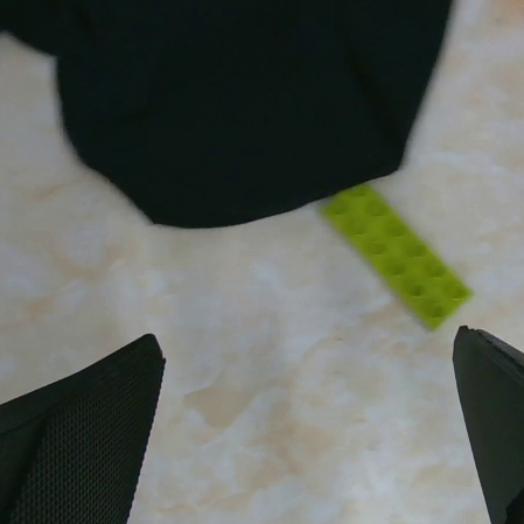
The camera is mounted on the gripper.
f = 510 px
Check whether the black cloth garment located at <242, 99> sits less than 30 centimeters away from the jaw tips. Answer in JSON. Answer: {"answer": true}
